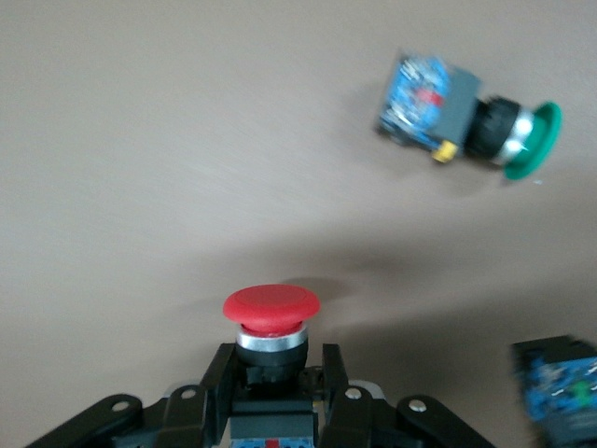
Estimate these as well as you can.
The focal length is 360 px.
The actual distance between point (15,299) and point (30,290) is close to 1.0 centimetres.
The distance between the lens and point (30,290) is 19.9 centimetres.
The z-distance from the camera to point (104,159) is 19.5 centimetres.
